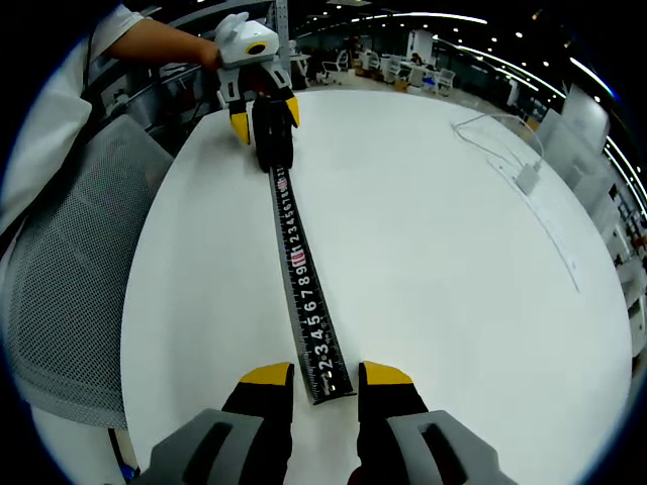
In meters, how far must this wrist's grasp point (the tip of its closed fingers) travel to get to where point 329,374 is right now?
0.014

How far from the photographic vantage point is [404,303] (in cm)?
15.5

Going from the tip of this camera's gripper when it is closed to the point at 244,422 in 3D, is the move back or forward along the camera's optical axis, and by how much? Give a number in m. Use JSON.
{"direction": "back", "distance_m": 0.074}

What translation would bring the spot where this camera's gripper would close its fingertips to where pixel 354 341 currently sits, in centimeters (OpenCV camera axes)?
(1.6, -0.3, 1.5)

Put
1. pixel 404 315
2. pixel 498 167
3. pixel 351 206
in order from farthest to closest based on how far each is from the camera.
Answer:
pixel 498 167 > pixel 351 206 > pixel 404 315

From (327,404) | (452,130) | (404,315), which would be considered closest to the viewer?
(327,404)

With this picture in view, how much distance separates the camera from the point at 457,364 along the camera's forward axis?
12.8cm

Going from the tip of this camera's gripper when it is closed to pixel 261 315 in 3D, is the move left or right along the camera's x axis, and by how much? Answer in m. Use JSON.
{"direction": "left", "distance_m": 0.052}

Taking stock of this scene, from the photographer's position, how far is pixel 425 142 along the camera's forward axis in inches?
11.59

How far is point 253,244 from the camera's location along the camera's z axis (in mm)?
181

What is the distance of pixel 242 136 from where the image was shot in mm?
251

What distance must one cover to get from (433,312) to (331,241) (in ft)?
0.341

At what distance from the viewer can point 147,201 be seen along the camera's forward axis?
23.8 cm

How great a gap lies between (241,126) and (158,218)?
0.166 m

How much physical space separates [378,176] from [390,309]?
0.158 m

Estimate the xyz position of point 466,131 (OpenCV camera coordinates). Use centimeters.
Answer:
(33.1, -29.4, 36.0)

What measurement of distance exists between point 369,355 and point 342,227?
111 millimetres

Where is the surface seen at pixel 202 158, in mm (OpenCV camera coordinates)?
(-189, -151, 264)

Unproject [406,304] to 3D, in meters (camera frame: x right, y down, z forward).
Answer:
(0.063, 0.037, 0.155)

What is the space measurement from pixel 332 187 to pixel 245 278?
0.129 m

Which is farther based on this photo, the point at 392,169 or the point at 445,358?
the point at 392,169

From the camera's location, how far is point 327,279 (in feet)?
0.541

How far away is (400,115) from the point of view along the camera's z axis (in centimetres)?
35.8

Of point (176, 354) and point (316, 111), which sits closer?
point (176, 354)

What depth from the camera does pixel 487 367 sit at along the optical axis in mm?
123

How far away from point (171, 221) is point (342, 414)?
251mm

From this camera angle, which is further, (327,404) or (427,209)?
(427,209)
